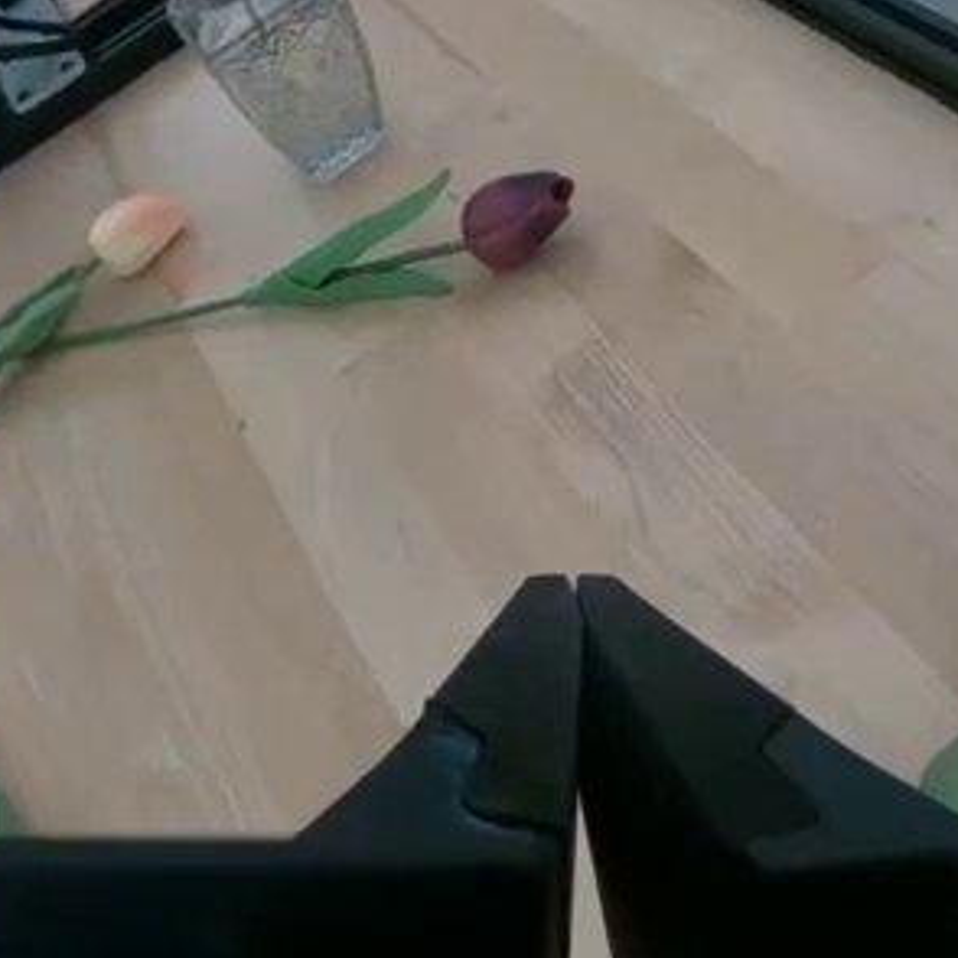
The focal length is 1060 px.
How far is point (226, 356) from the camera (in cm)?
47.1
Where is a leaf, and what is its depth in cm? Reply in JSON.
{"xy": [369, 229], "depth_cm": 44.4}
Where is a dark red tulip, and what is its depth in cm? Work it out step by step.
Location: (516, 210)
Opposite edges: (464, 221), (562, 221)
Span in pixels = 562 - 464 = 98 px
True span ≈ 3.9 cm
Distance = focal length × true span / span in pixels = 1060 × 3.9 / 98 = 42.2 cm
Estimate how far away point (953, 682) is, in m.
0.293
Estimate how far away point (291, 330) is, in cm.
46.6
